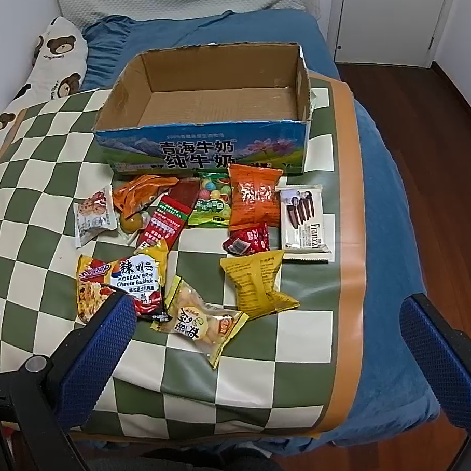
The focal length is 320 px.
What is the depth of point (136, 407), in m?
0.38
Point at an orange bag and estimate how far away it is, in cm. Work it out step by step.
Pixel: (256, 205)
Edge pixels: (255, 167), (256, 224)
Size in pixels = √((256 − 255)² + (224 − 167)²) = 57 px
True size ≈ 8.5 cm
Depth = focal length × true size / size in pixels = 320 × 8.5 / 57 = 47.7 cm
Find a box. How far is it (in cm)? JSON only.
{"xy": [192, 107], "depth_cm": 59.4}
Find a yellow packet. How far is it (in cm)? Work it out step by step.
Pixel: (253, 273)
Edge pixels: (251, 254), (269, 314)
Size in pixels = √((269 − 251)² + (314 − 254)²) = 63 px
True size ≈ 8.4 cm
Depth = focal length × true size / size in pixels = 320 × 8.4 / 63 = 42.7 cm
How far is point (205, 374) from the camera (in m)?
0.38
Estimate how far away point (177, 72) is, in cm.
59.3
